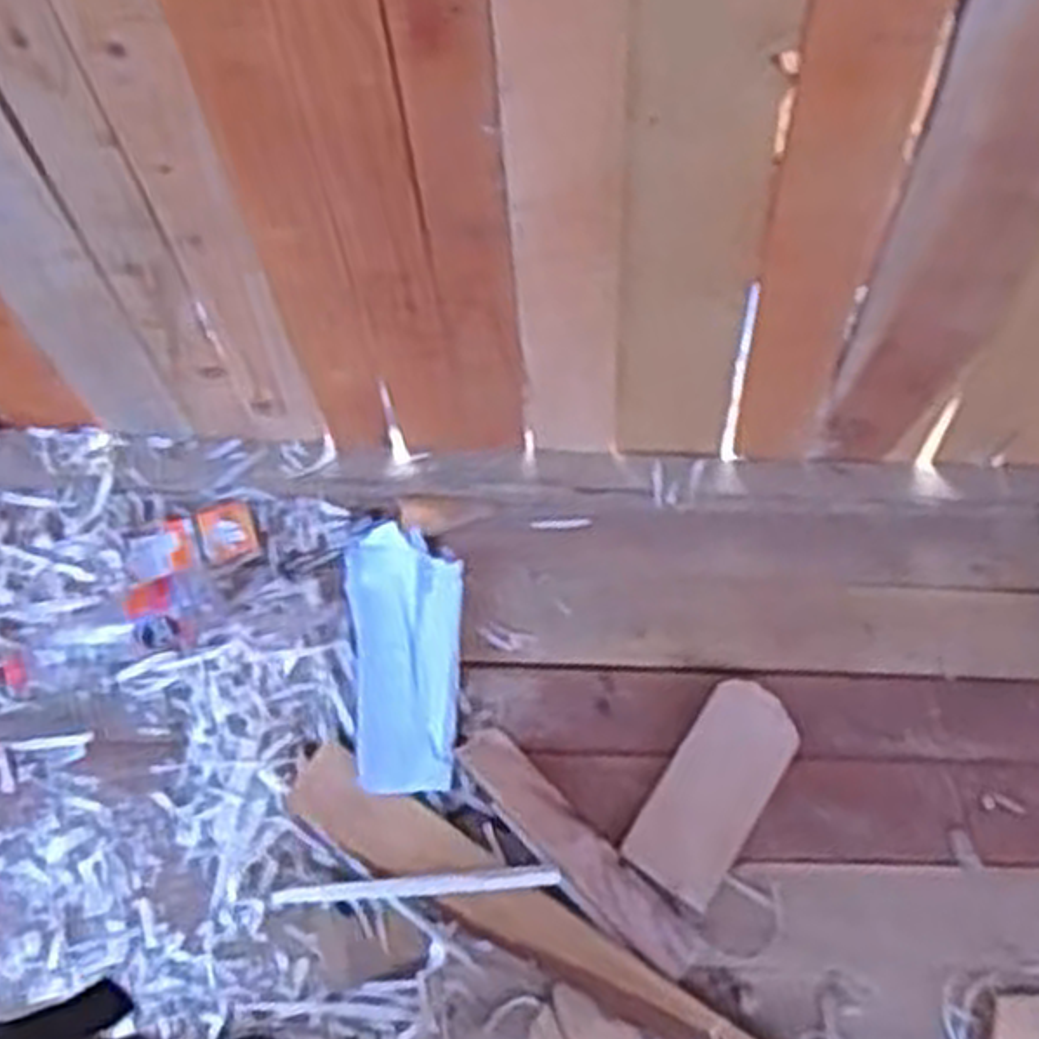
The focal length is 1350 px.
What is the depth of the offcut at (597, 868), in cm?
126.4
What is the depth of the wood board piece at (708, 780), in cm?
130.8
